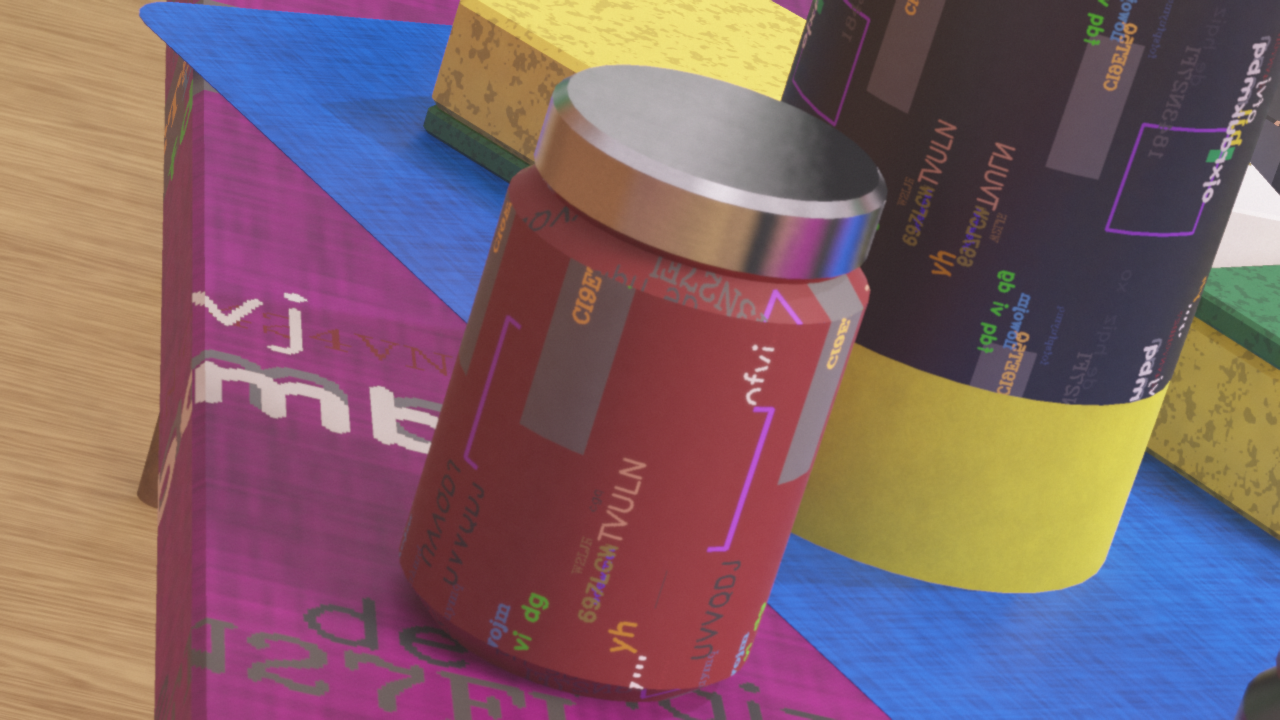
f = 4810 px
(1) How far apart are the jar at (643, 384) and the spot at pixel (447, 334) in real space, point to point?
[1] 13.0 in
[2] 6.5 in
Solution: [2] 6.5 in
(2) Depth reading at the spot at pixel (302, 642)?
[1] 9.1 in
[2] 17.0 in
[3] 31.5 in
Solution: [3] 31.5 in
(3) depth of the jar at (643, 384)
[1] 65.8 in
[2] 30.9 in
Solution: [2] 30.9 in
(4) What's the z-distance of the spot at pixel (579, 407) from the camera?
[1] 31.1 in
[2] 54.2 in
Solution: [1] 31.1 in
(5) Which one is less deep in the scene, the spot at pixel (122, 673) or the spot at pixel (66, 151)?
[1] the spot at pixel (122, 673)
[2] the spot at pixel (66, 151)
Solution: [1] the spot at pixel (122, 673)
